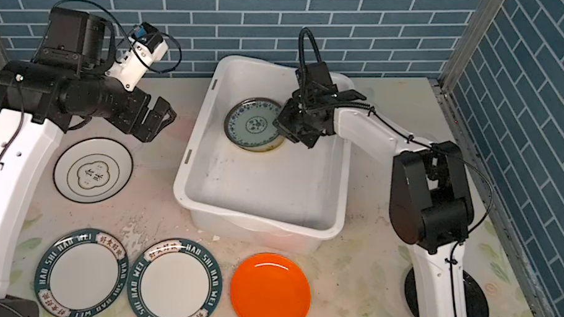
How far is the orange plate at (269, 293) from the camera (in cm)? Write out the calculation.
Opposite edges: (229, 293), (309, 293)
True span ≈ 15.3 cm
Span in pixels = 309 - 229 = 80 px
Focal length ≈ 460 px
Distance from the camera = focal length × true span / span in pixels = 460 × 15.3 / 80 = 88.0 cm
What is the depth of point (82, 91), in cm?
52.1
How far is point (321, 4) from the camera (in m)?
1.084
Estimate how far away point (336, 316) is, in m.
0.848
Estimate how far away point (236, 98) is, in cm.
114.8
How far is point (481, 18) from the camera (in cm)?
110.0
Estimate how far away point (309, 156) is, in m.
1.058
